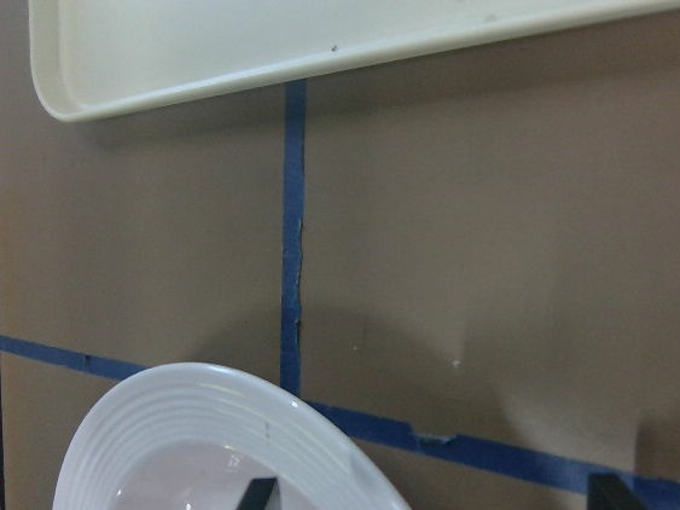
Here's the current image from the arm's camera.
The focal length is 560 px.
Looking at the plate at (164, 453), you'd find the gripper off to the right in this shot.
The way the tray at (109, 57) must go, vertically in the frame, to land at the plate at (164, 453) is down.
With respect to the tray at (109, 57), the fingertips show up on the right side of the frame.
